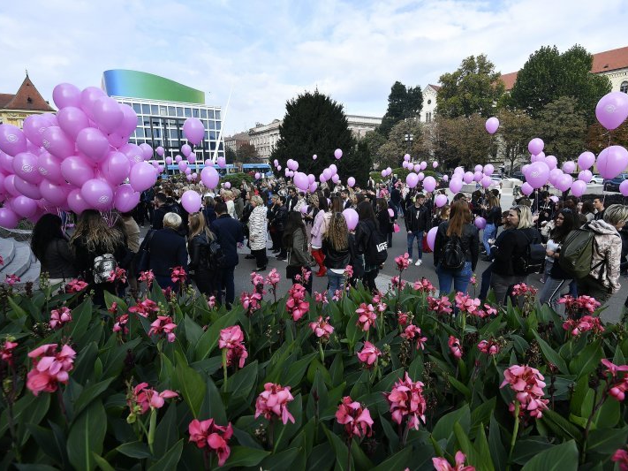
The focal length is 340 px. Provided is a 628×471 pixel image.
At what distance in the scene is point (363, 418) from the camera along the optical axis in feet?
3.86

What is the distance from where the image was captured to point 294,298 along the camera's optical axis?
2.38 m

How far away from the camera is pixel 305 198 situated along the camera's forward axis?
12.0m

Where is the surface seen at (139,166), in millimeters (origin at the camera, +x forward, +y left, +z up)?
(5476, 2776, 1096)

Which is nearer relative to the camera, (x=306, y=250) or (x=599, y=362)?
(x=599, y=362)

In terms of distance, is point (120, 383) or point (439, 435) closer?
point (439, 435)

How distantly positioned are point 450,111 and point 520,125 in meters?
14.0

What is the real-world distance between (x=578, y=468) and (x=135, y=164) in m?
6.22

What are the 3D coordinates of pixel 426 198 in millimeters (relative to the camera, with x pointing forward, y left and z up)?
(9423, -3124, 1030)

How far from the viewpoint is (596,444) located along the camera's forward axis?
4.72 ft

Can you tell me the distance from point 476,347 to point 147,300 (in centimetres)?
224

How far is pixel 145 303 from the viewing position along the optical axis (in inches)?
89.8

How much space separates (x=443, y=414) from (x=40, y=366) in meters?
1.86

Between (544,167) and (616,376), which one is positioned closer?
(616,376)

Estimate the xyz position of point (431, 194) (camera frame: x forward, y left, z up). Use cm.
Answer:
(1060, -368, 127)

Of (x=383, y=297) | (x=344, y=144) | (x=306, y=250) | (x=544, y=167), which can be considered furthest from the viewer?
(x=344, y=144)

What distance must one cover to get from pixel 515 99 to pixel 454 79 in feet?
29.8

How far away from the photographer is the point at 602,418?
62.1 inches

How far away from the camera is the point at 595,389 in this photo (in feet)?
5.82

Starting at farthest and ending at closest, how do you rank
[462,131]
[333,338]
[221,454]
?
[462,131] → [333,338] → [221,454]

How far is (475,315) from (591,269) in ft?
7.74

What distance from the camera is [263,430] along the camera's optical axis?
1438 millimetres

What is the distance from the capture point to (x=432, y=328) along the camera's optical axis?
2.71 metres
